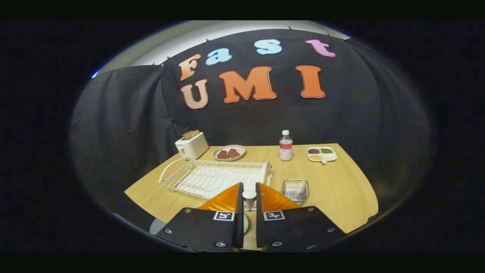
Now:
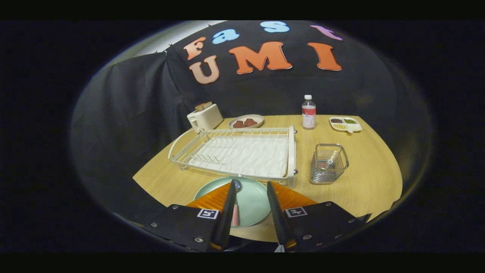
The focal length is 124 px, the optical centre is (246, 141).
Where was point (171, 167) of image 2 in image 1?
[161, 188]
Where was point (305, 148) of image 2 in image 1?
[279, 179]
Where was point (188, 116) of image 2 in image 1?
[176, 143]
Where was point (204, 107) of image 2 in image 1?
[191, 135]
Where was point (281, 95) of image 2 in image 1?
[263, 126]
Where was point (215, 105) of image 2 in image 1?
[202, 134]
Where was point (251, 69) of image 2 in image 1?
[237, 98]
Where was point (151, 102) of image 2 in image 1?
[142, 121]
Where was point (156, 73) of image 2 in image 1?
[150, 90]
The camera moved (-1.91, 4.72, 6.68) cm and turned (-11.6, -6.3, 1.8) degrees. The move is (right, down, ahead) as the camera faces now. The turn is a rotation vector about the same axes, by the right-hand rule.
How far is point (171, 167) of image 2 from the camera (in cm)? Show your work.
Match in image 1: (161, 188)
Lens distortion: too large to triangulate
Estimated depth ~ 47.2 cm
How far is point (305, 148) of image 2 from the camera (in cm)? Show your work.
Match in image 1: (279, 179)
Lens distortion: too large to triangulate
Estimated depth ~ 41.0 cm
